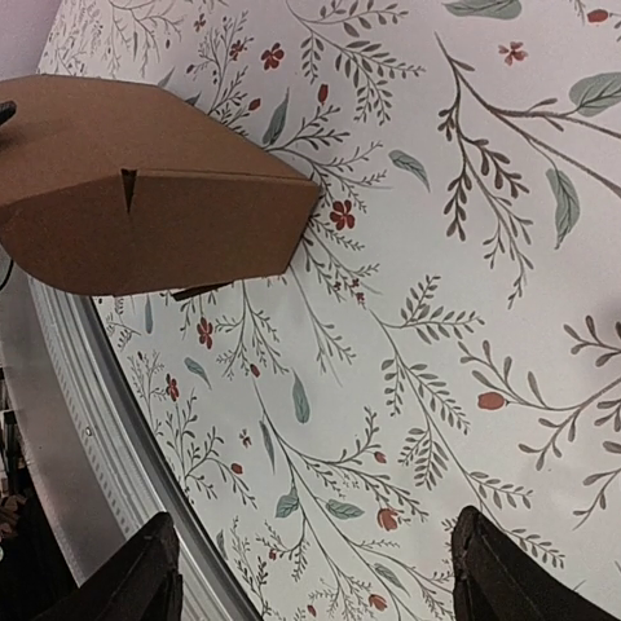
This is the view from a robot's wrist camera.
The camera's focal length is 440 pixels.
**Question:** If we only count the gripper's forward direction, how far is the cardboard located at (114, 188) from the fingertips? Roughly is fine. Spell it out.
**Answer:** seventy-five millimetres

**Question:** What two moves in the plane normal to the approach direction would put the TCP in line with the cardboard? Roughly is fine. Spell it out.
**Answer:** left sixty-five millimetres / up sixty-seven millimetres

